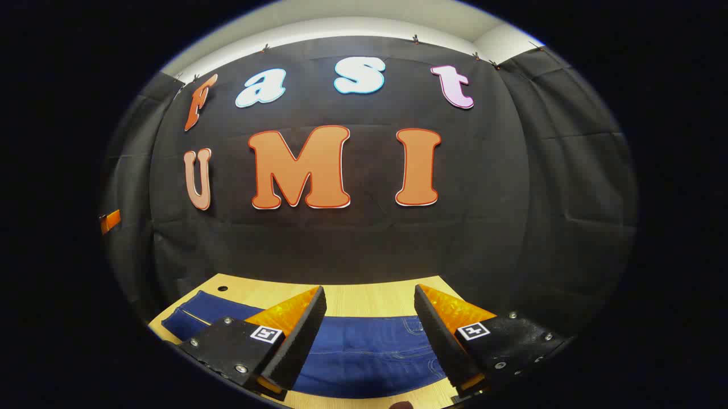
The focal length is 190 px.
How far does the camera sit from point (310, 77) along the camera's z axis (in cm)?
51.9

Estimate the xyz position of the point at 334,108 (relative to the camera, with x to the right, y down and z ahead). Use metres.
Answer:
(-0.108, -0.396, 0.539)

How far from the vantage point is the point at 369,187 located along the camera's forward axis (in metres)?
0.570

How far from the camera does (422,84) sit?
1.767 ft

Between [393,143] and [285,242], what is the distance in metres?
0.534

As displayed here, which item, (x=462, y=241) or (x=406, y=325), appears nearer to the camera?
(x=406, y=325)

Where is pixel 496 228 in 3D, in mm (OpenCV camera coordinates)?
(537, 92, 603)

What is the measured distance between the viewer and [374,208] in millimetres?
585

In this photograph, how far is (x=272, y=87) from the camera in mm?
516

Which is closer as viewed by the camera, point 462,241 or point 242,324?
point 242,324

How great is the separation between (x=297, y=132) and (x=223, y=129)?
1.230 ft

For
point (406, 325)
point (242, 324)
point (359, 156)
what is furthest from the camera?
point (359, 156)

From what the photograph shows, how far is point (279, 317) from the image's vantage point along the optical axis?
0.280 feet

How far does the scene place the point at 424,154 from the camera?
0.563 meters

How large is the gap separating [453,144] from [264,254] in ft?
2.779

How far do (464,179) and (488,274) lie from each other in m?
0.506

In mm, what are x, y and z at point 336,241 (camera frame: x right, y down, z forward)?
(-95, 124, 603)

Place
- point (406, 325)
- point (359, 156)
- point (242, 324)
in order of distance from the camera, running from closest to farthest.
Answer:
point (242, 324) → point (406, 325) → point (359, 156)

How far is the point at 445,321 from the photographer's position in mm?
80

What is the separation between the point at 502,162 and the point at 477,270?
526 mm

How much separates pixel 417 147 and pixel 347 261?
50.8 centimetres

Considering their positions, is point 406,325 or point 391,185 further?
point 391,185

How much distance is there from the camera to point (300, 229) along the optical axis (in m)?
0.585
